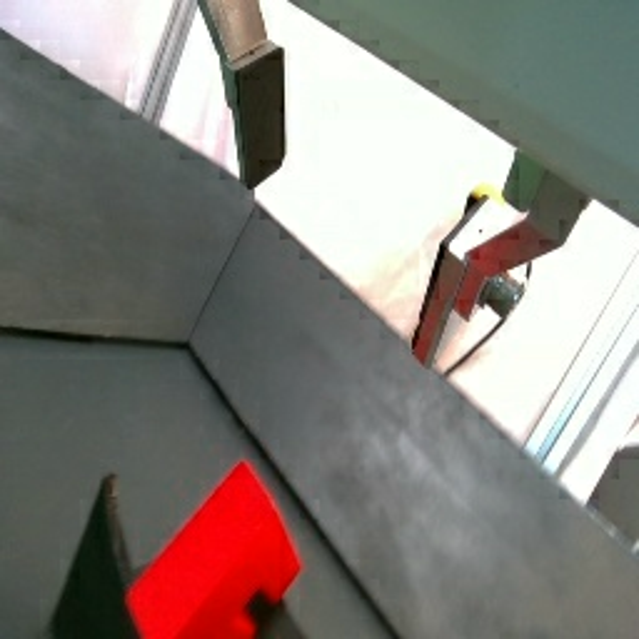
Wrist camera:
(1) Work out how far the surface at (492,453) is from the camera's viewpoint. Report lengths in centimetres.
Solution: The depth is 41.2 centimetres.
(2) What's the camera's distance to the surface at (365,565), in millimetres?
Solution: That's 359 millimetres.
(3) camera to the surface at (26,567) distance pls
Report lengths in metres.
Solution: Its depth is about 0.217 metres.
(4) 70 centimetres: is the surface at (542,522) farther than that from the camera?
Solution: Nope
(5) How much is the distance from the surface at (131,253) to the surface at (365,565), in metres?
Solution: Close to 0.347 metres.
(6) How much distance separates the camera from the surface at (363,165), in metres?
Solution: Estimated at 0.649 metres.
